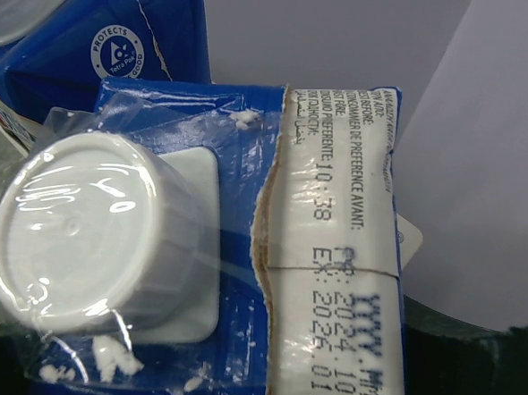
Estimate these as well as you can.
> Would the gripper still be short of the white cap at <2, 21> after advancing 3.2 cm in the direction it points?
No.
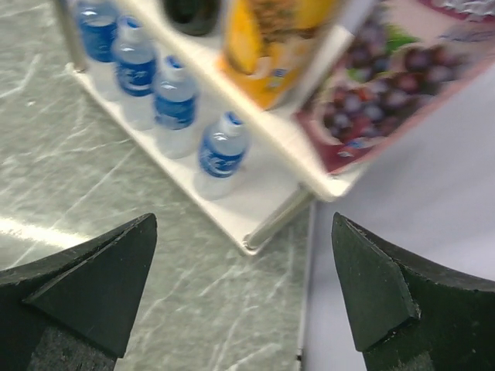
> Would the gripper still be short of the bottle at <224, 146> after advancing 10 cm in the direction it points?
Yes.
